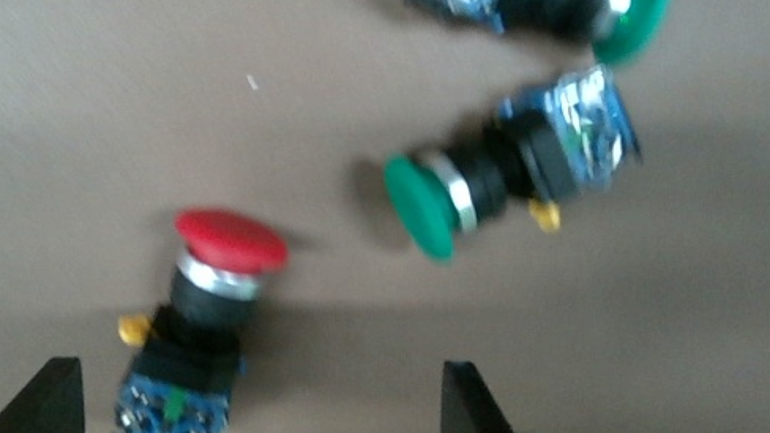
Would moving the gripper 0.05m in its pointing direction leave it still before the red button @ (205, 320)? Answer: no
